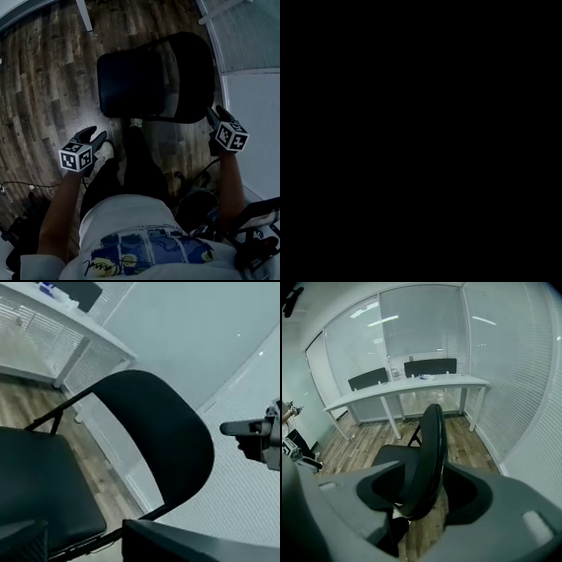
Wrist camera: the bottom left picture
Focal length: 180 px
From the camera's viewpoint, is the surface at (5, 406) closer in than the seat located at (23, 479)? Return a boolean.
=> False
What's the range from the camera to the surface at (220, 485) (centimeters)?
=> Roughly 115.1 cm
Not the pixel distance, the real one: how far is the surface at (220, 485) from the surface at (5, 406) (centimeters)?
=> Roughly 151.4 cm
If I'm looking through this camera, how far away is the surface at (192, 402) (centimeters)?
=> Roughly 125.9 cm
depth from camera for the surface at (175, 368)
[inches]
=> Roughly 51.8 in
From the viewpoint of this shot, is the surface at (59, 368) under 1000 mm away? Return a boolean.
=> False
